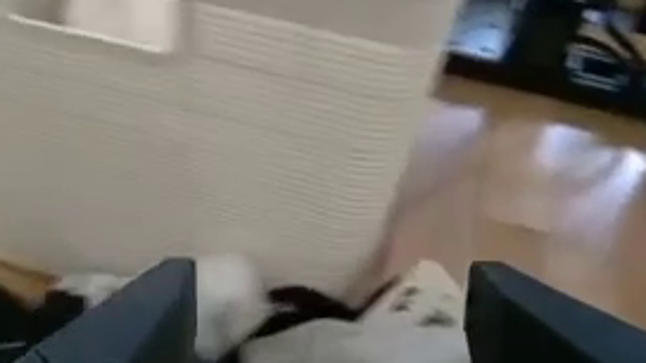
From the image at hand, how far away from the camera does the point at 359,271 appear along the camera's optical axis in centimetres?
37.1

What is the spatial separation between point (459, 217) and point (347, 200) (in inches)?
7.95

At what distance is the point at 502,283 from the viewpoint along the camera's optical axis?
96mm

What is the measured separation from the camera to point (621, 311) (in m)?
0.469

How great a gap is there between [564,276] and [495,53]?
0.830 ft

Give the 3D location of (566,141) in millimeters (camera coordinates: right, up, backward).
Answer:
(185, 31, -614)

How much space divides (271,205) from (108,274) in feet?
0.382

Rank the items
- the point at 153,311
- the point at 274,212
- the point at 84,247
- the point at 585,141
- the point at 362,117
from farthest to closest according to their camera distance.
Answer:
the point at 585,141
the point at 84,247
the point at 274,212
the point at 362,117
the point at 153,311

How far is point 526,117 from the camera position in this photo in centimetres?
63.3

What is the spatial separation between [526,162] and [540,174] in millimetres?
15

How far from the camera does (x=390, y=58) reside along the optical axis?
11.26 inches

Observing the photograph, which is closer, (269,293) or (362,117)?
(362,117)

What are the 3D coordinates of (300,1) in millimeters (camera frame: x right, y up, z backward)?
(-9, 65, -277)

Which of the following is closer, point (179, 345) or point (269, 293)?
point (179, 345)

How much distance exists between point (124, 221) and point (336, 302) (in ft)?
0.366

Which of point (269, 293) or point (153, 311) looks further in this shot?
point (269, 293)

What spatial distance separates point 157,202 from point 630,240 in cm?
32.2

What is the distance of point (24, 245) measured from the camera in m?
0.408

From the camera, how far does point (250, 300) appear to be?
1.238 ft

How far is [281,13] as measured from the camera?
0.928 ft

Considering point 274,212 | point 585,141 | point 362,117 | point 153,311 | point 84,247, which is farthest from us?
point 585,141

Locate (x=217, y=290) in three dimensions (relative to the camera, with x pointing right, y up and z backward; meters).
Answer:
(-0.053, -0.053, -0.374)

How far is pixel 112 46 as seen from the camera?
310 millimetres
